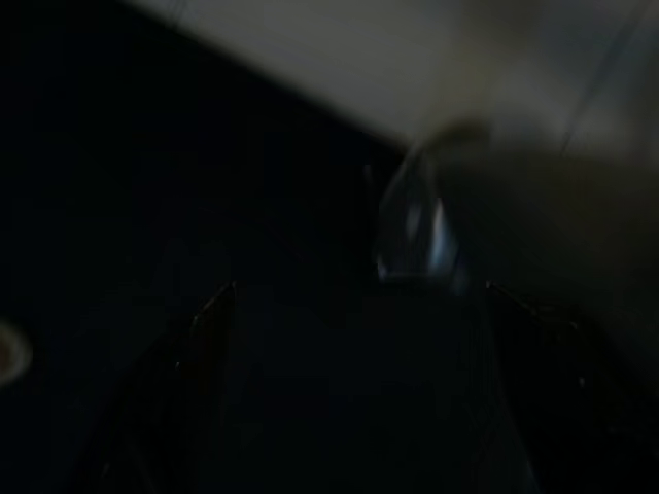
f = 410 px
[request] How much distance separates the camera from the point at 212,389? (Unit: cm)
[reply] 9.3 cm
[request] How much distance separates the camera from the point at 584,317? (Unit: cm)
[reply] 7.5 cm
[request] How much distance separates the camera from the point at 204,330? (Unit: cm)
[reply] 8.6 cm
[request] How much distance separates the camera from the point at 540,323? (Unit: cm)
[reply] 7.4 cm
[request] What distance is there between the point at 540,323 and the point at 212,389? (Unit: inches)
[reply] 2.7 in
